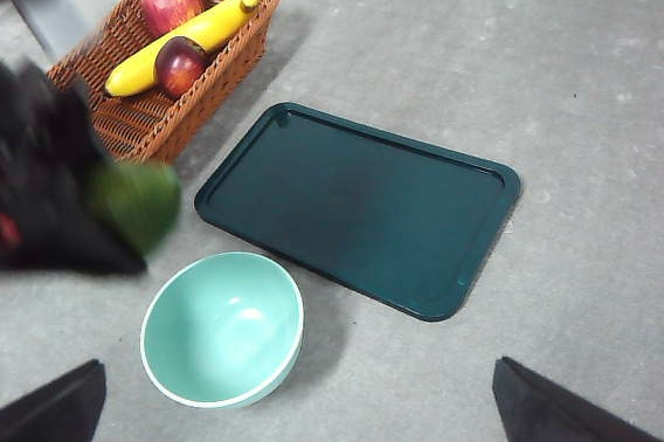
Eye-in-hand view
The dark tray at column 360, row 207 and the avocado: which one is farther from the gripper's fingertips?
The dark tray.
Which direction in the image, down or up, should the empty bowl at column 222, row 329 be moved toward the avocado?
Up.
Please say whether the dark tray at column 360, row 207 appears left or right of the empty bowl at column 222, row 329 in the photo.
Right.
